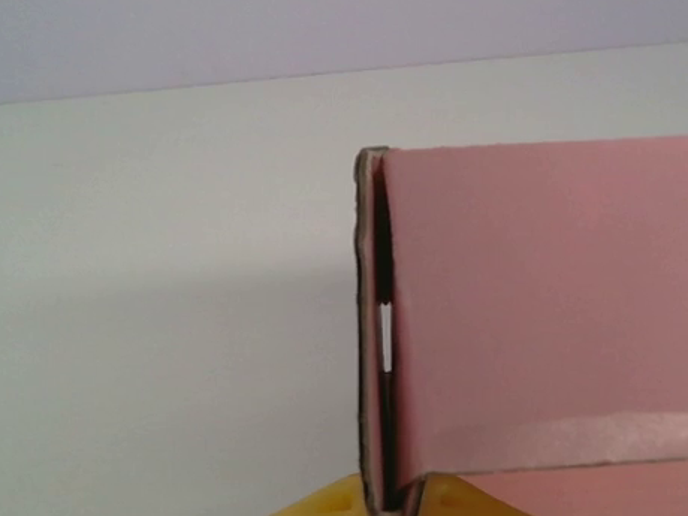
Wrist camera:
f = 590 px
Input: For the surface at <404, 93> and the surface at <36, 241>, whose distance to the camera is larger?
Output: the surface at <404, 93>
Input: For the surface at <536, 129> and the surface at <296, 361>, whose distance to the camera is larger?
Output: the surface at <536, 129>
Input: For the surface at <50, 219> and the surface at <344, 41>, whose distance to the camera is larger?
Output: the surface at <344, 41>
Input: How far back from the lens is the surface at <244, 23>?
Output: 48.3 cm
